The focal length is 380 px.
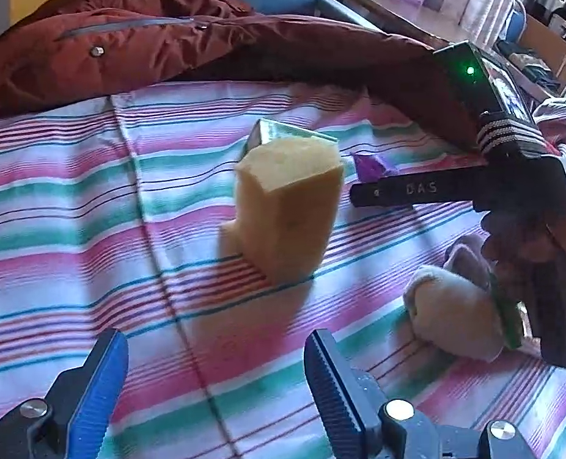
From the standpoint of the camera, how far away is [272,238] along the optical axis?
0.204m

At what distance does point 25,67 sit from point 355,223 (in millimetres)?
296

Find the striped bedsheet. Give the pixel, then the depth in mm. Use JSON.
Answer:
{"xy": [10, 199], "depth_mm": 209}

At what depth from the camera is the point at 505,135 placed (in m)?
0.184

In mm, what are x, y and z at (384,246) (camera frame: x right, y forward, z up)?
(81, 291, -13)

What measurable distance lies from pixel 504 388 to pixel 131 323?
0.266 meters

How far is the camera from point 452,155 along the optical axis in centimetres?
43.4

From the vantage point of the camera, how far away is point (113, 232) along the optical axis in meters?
0.222

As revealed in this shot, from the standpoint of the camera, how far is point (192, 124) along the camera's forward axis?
1.034 ft

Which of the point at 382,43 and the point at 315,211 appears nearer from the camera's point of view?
the point at 315,211

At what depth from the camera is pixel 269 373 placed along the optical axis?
0.631 ft

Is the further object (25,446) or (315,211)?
(315,211)

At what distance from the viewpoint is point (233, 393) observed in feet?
0.584

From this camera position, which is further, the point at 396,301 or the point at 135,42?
the point at 135,42

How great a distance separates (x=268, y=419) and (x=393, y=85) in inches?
16.12

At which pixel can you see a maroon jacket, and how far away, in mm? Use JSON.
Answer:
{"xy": [114, 52], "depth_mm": 281}

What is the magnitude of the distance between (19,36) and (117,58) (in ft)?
0.306

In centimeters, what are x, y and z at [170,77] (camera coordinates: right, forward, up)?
(-10.6, 33.7, 15.1)

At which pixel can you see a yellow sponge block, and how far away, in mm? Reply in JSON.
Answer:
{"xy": [288, 211], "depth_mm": 194}

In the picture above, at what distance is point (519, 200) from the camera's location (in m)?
0.180
